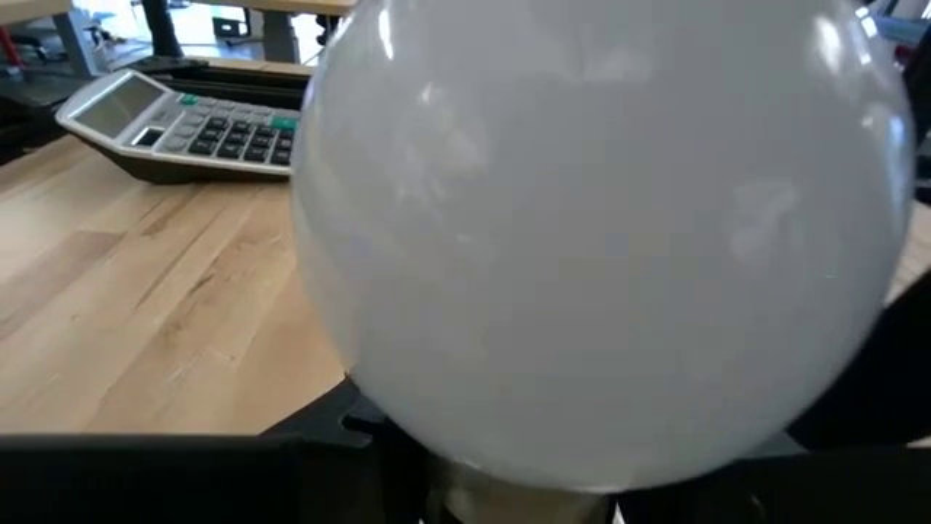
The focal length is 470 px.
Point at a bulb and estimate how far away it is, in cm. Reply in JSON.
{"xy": [597, 219], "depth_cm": 4.6}
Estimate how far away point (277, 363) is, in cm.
16.4
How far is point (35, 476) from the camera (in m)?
0.035
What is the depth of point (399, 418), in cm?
6.1
